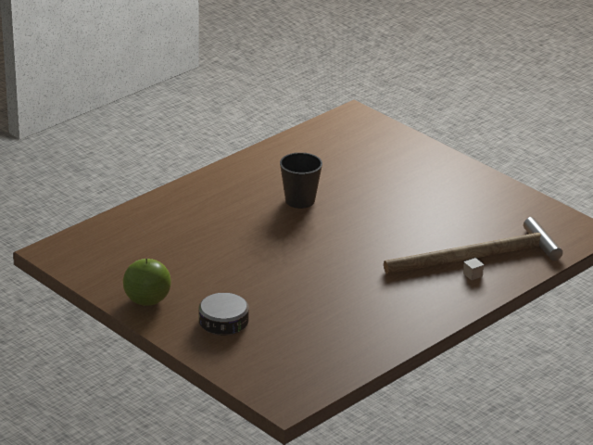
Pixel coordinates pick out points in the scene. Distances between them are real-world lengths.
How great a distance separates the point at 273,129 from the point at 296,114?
106 mm

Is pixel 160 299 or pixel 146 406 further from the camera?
pixel 146 406

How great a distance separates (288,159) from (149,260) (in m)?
0.429

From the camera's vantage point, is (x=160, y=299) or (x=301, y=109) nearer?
(x=160, y=299)

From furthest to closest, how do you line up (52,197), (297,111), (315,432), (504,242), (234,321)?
(297,111) → (52,197) → (315,432) → (504,242) → (234,321)

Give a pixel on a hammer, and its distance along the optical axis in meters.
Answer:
(480, 249), 3.501 meters

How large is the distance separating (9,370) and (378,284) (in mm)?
1194

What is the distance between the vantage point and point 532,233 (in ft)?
11.679

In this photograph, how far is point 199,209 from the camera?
3.640 m

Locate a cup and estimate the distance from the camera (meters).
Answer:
[300,178], 3.603 meters

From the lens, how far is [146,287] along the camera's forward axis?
3.319m

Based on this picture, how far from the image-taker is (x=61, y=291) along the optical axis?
342.7cm

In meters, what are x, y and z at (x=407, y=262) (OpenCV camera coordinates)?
(0.196, 0.071, 3.459)

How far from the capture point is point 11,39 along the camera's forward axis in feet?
16.538

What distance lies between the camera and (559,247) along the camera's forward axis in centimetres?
350.2

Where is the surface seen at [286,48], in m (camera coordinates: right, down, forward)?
(-0.028, -0.504, 5.683)

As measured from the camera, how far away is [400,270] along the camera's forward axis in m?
3.459

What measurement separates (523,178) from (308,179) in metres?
1.574

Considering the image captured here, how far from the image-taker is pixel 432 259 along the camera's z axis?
136.73 inches
